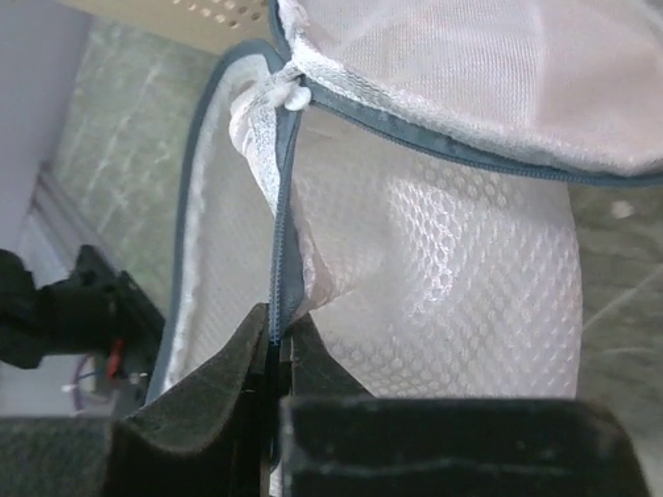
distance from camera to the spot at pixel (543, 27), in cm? 17.0 centimetres.
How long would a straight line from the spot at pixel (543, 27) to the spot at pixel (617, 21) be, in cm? 3.3 centimetres.
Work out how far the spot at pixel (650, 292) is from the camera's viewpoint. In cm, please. 22.9 centimetres.
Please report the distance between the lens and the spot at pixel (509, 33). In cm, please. 16.4 centimetres.
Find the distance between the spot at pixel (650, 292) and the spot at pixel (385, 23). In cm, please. 15.3 centimetres.
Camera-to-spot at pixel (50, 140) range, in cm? 70.2 centimetres.
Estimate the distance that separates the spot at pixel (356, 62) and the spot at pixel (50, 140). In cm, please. 67.3 centimetres.
